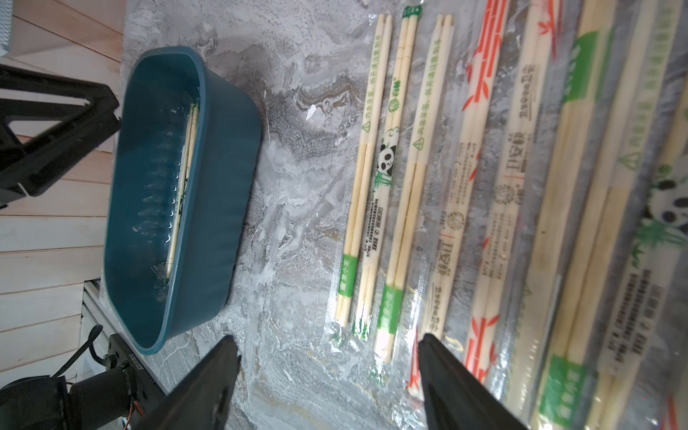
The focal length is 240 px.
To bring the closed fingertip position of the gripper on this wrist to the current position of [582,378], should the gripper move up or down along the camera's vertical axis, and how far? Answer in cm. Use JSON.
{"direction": "down", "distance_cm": 1.8}

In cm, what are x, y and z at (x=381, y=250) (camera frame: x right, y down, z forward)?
(3.3, 2.4, 16.0)

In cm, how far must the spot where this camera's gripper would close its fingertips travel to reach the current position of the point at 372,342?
7.9

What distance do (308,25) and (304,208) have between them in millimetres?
143

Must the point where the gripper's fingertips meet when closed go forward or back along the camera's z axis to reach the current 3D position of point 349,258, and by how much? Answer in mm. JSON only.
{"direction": "forward", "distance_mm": 73}

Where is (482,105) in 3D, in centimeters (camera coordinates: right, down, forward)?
(8.1, -5.3, 12.8)

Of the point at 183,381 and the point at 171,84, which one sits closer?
the point at 183,381

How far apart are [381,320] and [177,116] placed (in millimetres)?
300

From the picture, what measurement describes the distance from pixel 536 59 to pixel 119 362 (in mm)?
585

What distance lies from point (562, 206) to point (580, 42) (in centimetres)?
6.9

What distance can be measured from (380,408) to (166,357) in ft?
1.01

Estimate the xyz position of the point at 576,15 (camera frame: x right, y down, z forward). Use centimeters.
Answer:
(11.4, -8.5, 11.1)

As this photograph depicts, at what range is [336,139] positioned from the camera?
0.18 metres

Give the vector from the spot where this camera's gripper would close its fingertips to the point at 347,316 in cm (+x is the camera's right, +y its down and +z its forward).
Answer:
(1.1, 1.8, 7.5)

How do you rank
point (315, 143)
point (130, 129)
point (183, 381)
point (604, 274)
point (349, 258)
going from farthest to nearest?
point (130, 129)
point (315, 143)
point (349, 258)
point (604, 274)
point (183, 381)

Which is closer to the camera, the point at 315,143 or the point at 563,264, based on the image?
the point at 563,264

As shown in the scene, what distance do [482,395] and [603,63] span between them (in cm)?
13.6

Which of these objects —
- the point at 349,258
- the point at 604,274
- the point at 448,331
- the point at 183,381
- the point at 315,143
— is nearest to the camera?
the point at 183,381

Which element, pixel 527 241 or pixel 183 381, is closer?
pixel 183 381

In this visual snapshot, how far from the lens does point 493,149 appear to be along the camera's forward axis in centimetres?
12.9

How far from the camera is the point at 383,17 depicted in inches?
6.43

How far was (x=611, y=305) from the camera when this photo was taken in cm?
10.2

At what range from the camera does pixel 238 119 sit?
7.81 inches

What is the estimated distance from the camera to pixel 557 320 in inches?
4.36

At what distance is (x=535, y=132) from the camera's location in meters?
0.12

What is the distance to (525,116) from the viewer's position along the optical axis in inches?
4.63

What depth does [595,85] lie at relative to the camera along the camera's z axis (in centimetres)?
10.4
